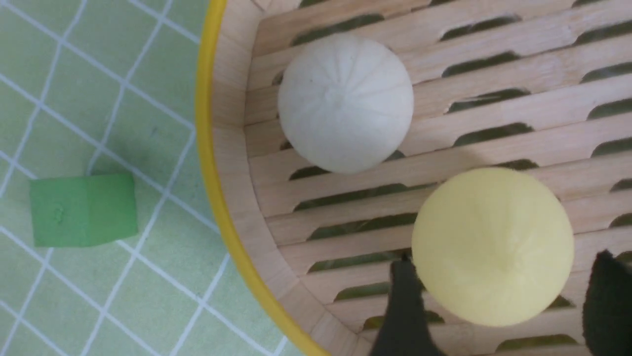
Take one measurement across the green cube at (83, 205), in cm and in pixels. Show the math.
Real size ≈ 3.4 cm
Opposite edges: (81, 177), (86, 246)
Size in the image = √((86 − 81)² + (246 − 177)²) = 69 px
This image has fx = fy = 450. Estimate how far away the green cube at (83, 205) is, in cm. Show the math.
Depth = focal length × real size / size in the image = 450 × 3.4 / 69 = 22.2 cm
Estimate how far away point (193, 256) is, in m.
0.24
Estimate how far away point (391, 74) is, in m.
0.16
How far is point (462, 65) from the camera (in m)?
0.18
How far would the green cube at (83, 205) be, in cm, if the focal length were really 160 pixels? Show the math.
Depth = focal length × real size / size in the image = 160 × 3.4 / 69 = 7.9 cm
